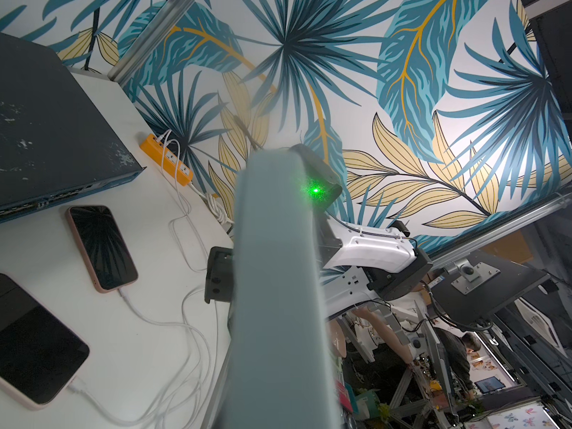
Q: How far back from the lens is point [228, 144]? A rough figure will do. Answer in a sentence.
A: Along the camera's viewing axis, point [228, 144] is 76 centimeters out.
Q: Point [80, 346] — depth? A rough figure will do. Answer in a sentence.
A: The range from the camera to point [80, 346] is 30 centimeters.
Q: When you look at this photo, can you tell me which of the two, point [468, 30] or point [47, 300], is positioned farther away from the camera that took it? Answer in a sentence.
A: Ranking point [468, 30] and point [47, 300] by depth, the farther comes out as point [468, 30].
